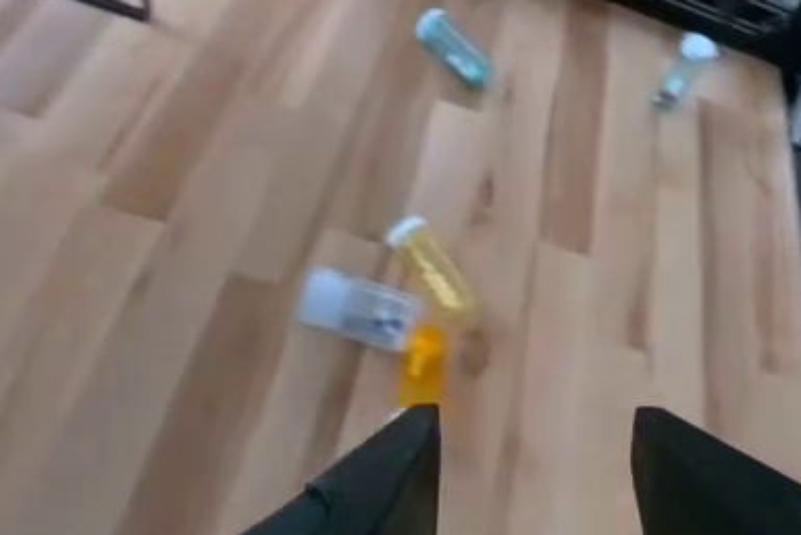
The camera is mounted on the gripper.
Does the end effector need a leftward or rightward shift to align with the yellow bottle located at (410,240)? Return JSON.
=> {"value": "left"}
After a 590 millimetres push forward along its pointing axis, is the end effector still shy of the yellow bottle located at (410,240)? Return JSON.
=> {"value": false}
